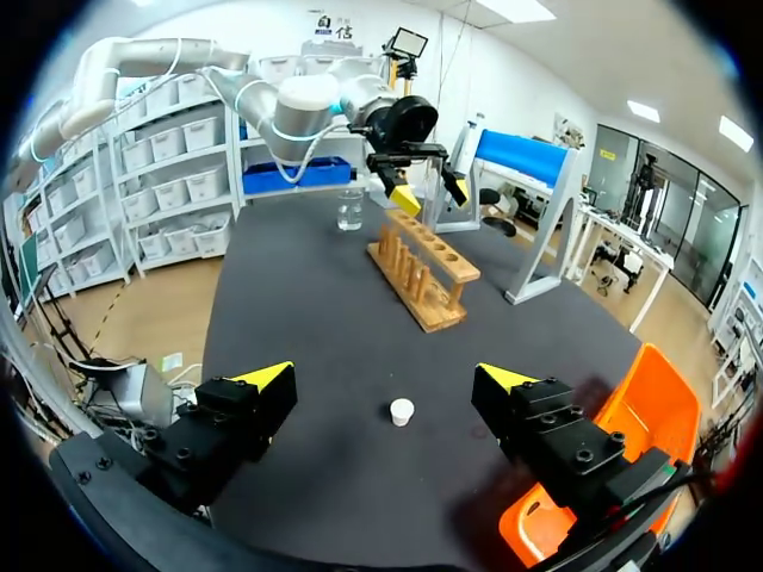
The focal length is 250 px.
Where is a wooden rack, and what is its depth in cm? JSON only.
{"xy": [435, 306], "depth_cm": 35.2}
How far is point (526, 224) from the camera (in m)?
3.09
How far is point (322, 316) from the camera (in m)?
0.34
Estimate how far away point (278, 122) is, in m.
0.35
